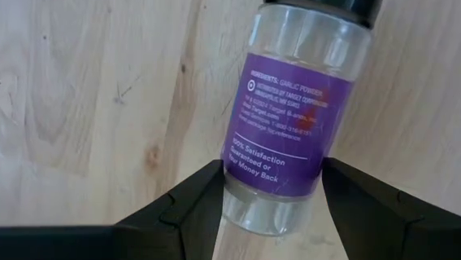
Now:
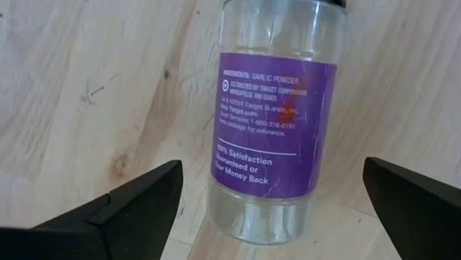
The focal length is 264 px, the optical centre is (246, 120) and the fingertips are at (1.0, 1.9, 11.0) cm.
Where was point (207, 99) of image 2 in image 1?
[223, 87]
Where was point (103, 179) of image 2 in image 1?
[140, 171]
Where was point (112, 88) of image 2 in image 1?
[138, 87]
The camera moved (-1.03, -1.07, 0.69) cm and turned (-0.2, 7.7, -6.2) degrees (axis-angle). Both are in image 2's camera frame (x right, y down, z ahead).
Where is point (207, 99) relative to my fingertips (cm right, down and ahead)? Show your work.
In image 1: (223, 87)
Lens distortion: small
With the camera's turn undone = (223, 87) rotated by (0.2, -7.7, 6.2) degrees = (191, 81)
Parallax in y = 81 - 99 = -18 px
Pixels from centre = 81 - 120 = -39 px
Depth = (focal length * move down - pixels from centre * move ahead) / parallax = (264 * (-1.07) - (-39) * 0.69) / (-18) = (-282.48 - (-26.91)) / (-18) = -255.57 / (-18) = 14.2 cm
Right of the camera = (x - centre x) * depth / focal length = (207 - 246) * 14.2 / 264 = -2.1 cm
Down from the camera = (y - centre y) * depth / focal length = (99 - 120) * 14.2 / 264 = -1.1 cm
Offset = (right, down, depth) - fingertips = (-2.1, -1.1, 14.2) - (1.0, 1.9, 11.0) = (-3.1, -3.0, 3.2) cm
If I closed now, would that point be between the fingertips? no
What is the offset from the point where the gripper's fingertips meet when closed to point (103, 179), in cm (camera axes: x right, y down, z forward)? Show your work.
In image 1: (140, 171)
Lens distortion: small
With the camera's turn undone = (140, 171) rotated by (0.2, -7.7, 6.2) degrees = (91, 159)
Parallax in y = 159 - 179 = -20 px
Pixels from centre = 159 - 120 = 39 px
Depth = (focal length * move down - pixels from centre * move ahead) / parallax = (264 * (-1.07) - 39 * 0.69) / (-20) = (-282.48 - 26.91) / (-20) = -309.39 / (-20) = 15.5 cm
Right of the camera = (x - centre x) * depth / focal length = (103 - 246) * 15.5 / 264 = -8.4 cm
Down from the camera = (y - centre y) * depth / focal length = (179 - 120) * 15.5 / 264 = 3.5 cm
Offset = (right, down, depth) - fingertips = (-8.4, 3.5, 15.5) - (1.0, 1.9, 11.0) = (-9.4, 1.6, 4.5) cm
If I closed now, would that point be between the fingertips? no
